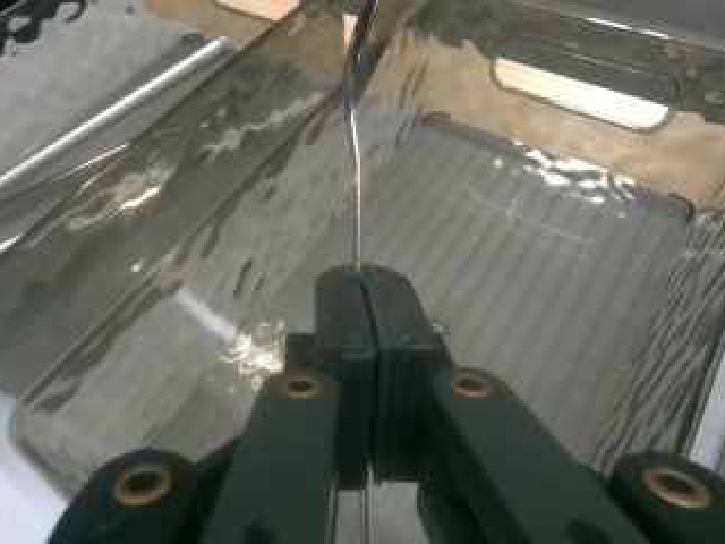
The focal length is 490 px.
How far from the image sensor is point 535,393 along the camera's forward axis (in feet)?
0.69

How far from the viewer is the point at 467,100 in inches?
11.32

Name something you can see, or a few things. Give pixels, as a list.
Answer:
- thin metal utensil [356, 146]

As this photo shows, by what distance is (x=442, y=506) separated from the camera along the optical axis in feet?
0.23

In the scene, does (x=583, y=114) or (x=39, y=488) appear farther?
(x=583, y=114)

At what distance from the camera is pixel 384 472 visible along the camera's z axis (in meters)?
0.08

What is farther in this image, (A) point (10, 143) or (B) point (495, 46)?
(A) point (10, 143)

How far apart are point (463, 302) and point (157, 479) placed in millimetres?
193

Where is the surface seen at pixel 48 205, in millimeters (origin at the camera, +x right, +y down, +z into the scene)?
(-186, -40, 274)

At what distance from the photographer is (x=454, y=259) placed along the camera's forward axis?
0.809ft

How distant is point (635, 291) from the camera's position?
0.23 meters

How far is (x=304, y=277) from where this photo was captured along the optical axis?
0.24 metres

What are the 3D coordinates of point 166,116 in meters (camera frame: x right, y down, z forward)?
(-0.082, -0.065, 0.199)

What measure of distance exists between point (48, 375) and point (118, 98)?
253 mm

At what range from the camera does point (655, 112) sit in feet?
0.78

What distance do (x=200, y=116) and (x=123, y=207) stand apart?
0.174 feet

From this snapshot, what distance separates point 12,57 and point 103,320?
0.722 ft

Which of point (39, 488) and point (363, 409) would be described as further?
point (39, 488)
